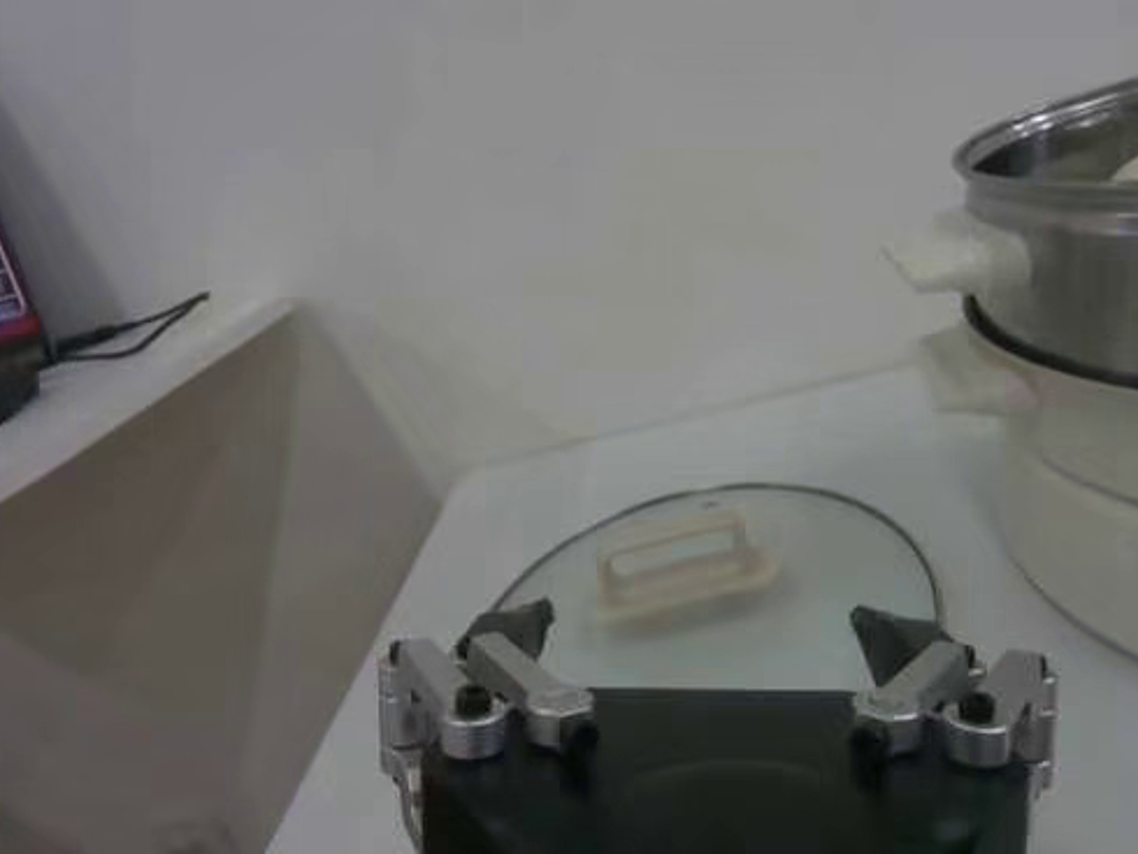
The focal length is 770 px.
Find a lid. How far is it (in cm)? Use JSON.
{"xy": [704, 590], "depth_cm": 41.6}
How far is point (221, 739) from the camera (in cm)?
86.0
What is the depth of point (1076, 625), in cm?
37.0
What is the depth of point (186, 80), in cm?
57.8
